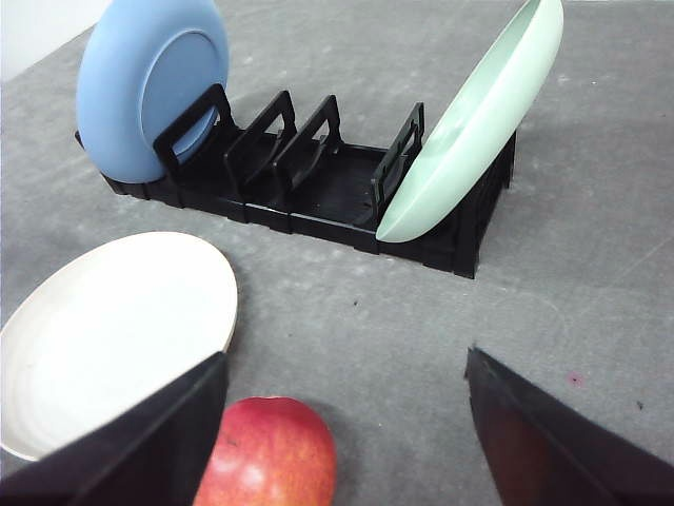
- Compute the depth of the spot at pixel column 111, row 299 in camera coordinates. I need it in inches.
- 17 inches
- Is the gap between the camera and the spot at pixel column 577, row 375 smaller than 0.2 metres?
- no
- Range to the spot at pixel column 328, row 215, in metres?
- 0.43 metres
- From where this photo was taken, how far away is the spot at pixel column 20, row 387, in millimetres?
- 375 millimetres
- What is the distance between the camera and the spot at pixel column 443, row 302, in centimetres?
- 36 centimetres
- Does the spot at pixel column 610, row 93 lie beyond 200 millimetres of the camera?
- yes
